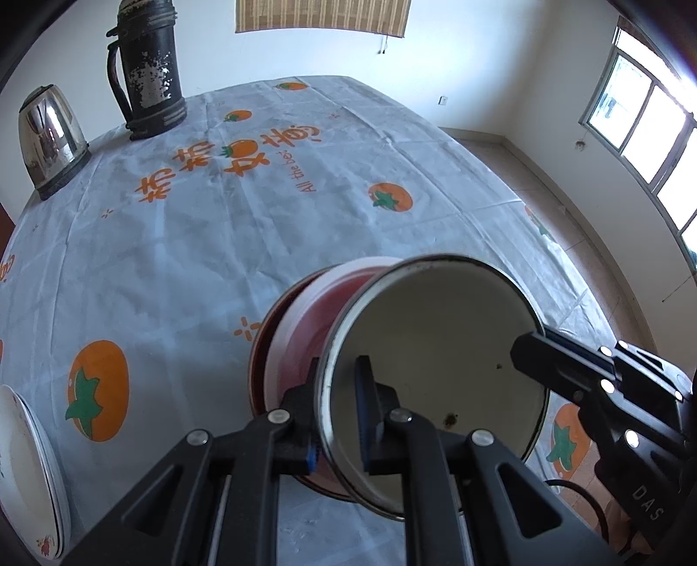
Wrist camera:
**Question:** Check whether the distance from the camera to point (159, 314) is below 300 millimetres. Return a boolean.
**Answer:** true

**Question:** Check whether the distance from the camera to point (527, 267) is below 110 millimetres. Return a boolean.
**Answer:** false

**Question:** Check whether the distance from the camera to point (330, 239) is below 400 millimetres. Return a boolean.
**Answer:** true

**Question:** Check whether the distance from the camera to point (200, 109) is below 300 millimetres. Return a boolean.
**Answer:** false

**Question:** Check whether the distance from the camera to point (447, 238) is below 570 millimetres. Return a boolean.
**Answer:** true

**Question:** Check whether the distance from the camera to point (353, 110) is below 200 millimetres. Return a boolean.
**Answer:** false

**Question:** Looking at this photo, what's the depth of point (381, 363)? Use mm. No need to be exact.
**Answer:** 125 millimetres

